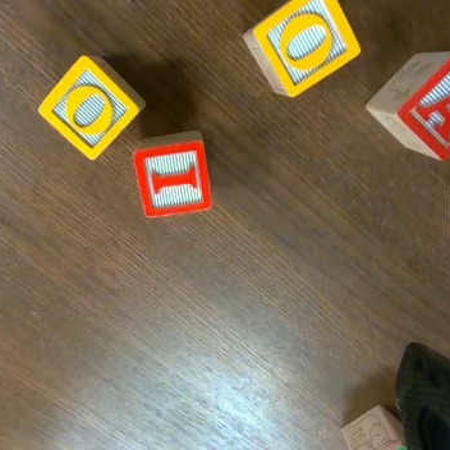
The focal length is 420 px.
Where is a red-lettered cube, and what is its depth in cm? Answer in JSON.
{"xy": [170, 155], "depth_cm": 17.1}
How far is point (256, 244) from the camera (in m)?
0.216
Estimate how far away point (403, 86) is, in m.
0.170
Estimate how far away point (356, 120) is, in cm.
19.1
